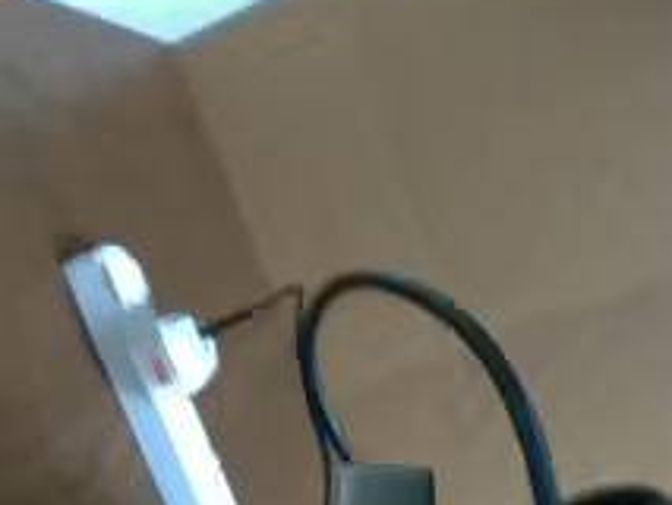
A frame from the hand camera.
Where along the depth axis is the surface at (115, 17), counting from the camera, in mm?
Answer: 934
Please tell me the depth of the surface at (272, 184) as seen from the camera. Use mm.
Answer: 1073
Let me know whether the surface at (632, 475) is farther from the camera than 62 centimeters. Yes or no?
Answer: Yes
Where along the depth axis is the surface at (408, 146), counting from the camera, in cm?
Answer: 103.5
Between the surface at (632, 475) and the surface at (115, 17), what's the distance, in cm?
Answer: 65.8
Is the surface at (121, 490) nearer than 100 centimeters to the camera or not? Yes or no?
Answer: Yes
